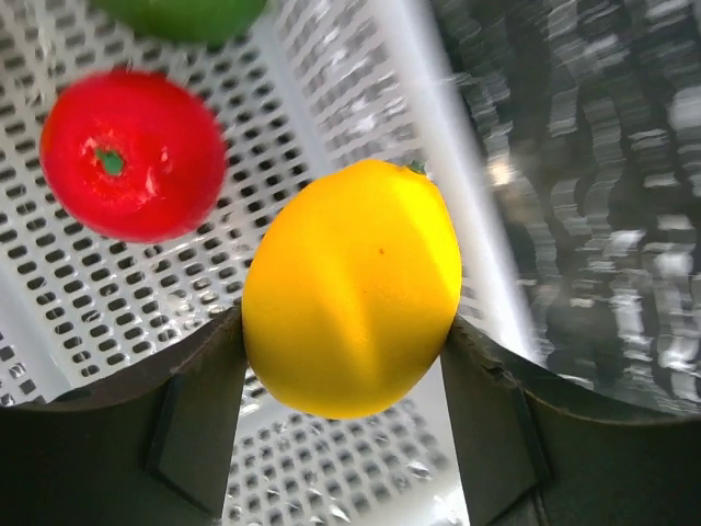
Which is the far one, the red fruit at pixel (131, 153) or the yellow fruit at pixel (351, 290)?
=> red fruit
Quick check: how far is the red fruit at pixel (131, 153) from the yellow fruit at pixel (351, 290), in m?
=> 0.111
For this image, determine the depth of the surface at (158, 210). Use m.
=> 0.181
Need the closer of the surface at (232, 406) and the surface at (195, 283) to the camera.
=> surface at (232, 406)
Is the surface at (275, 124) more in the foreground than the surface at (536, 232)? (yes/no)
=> Yes
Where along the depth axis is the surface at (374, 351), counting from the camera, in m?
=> 0.121
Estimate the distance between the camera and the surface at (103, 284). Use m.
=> 0.237
